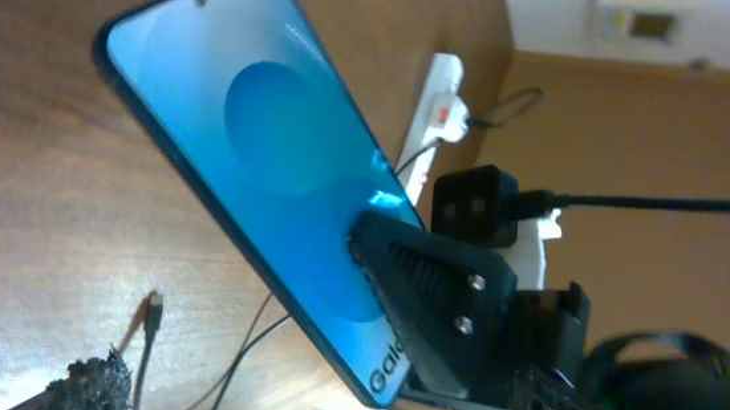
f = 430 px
- Compute the distance along the gripper's forward axis from the finger tips to the phone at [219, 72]. Say it as you would aloud.
- sixty-five millimetres
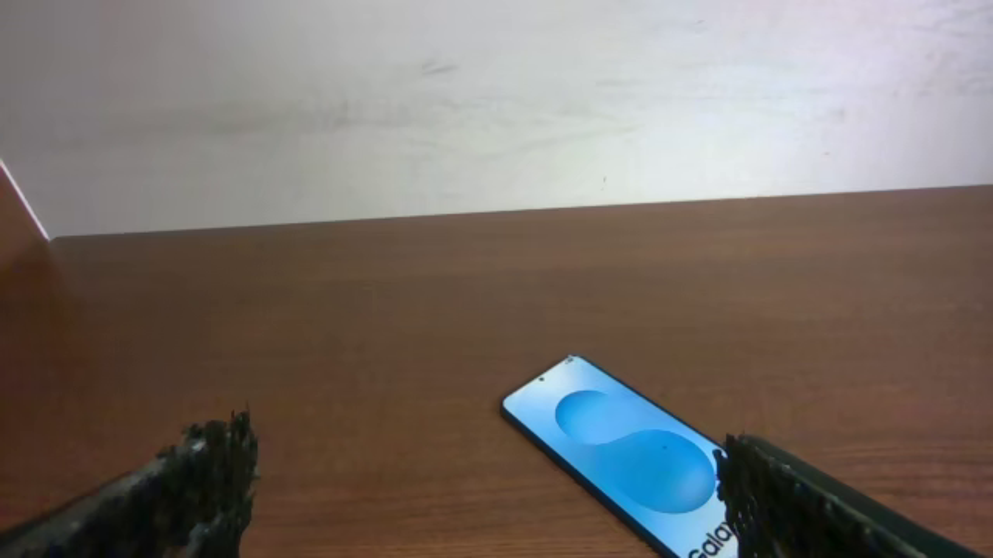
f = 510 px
- Compute the distance along the gripper's forward axis from the finger tips to the phone. Say it as you would aloud.
- one hundred forty-nine millimetres
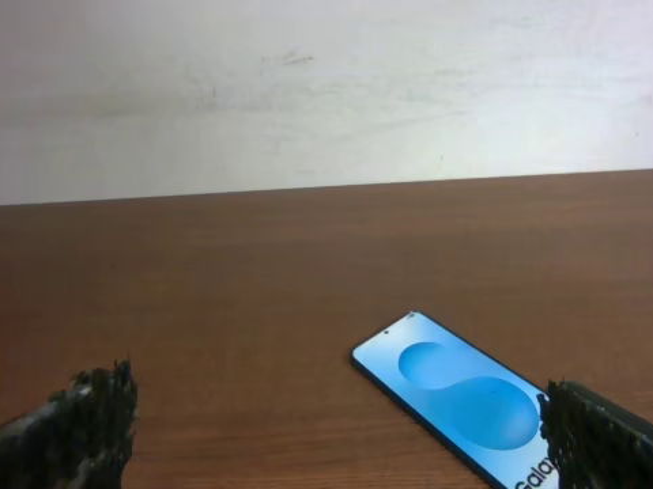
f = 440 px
- Compute the distance along the gripper's forward axis from the finger tips to the phone. Say it as you would aloud.
- one hundred forty-nine millimetres
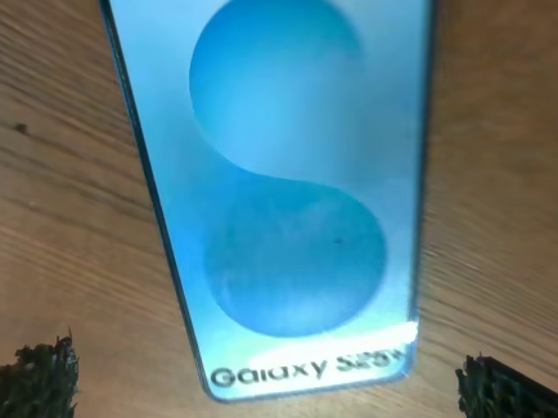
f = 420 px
- Compute the distance along the gripper's forward axis from the finger tips to the slim blue-screened phone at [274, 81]. Say it as you would aloud.
- thirty-nine millimetres
